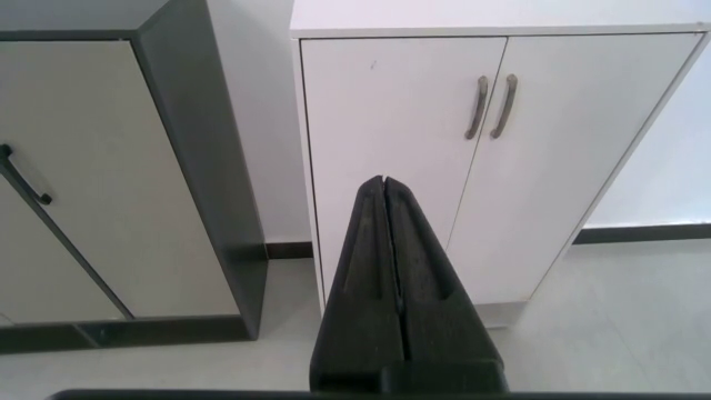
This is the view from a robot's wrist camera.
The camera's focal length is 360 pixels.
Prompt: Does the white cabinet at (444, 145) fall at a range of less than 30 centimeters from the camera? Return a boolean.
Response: false

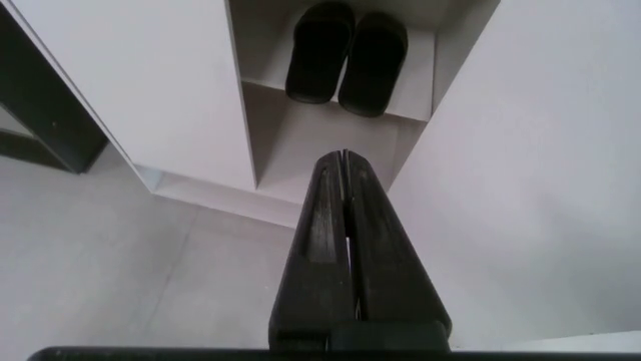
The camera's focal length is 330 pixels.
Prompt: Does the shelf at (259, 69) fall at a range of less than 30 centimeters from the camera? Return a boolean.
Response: false

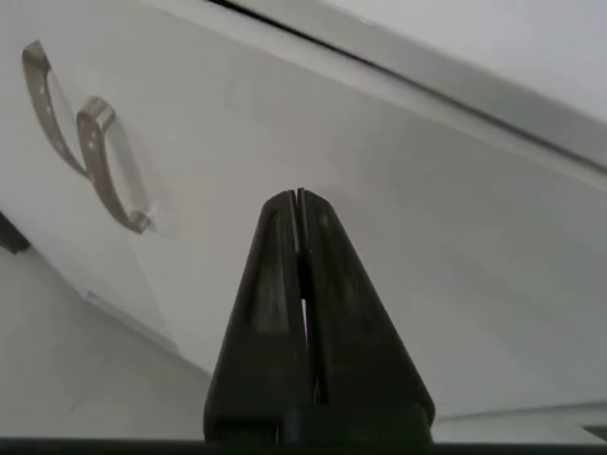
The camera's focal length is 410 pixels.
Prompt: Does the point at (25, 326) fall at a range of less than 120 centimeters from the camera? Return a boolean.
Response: true

